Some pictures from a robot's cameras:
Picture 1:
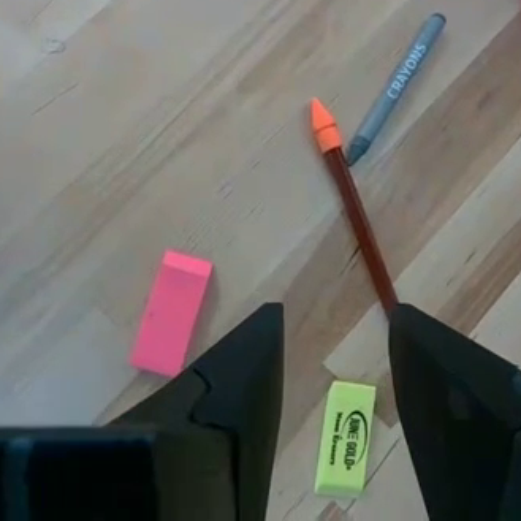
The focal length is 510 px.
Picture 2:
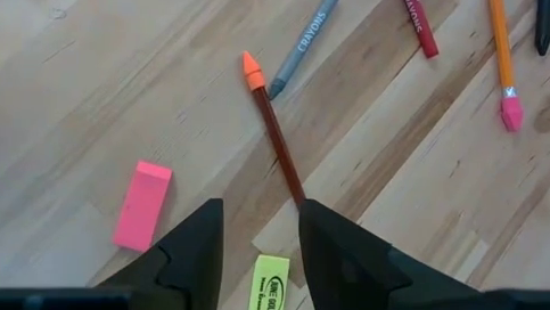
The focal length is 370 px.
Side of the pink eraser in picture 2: left.
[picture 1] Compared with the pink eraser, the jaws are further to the right in the image.
